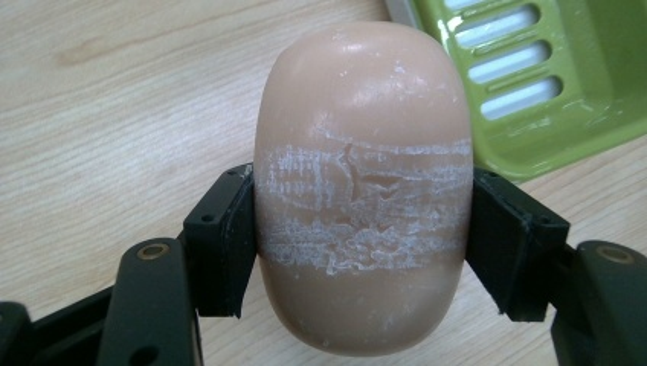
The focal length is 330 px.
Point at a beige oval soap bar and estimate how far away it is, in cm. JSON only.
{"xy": [362, 154], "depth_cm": 6.6}
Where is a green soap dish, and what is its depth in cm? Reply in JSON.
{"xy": [548, 55], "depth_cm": 15.0}
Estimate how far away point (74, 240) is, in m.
0.144
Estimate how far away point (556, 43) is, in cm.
14.9
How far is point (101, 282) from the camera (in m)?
0.145
